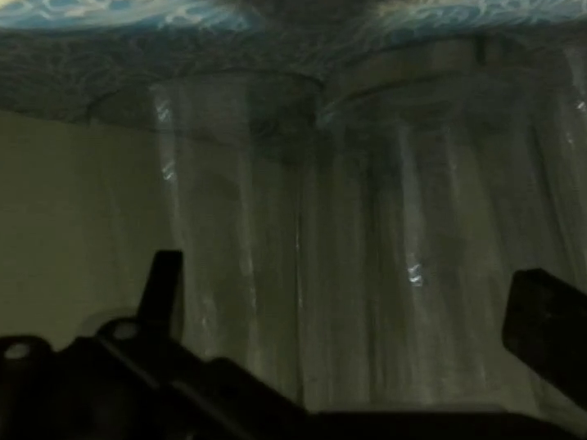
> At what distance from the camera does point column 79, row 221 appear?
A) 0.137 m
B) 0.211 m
B
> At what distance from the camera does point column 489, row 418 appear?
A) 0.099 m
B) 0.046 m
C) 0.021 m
A
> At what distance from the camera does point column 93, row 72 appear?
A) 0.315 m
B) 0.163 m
B
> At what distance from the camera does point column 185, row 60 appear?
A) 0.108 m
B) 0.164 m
B
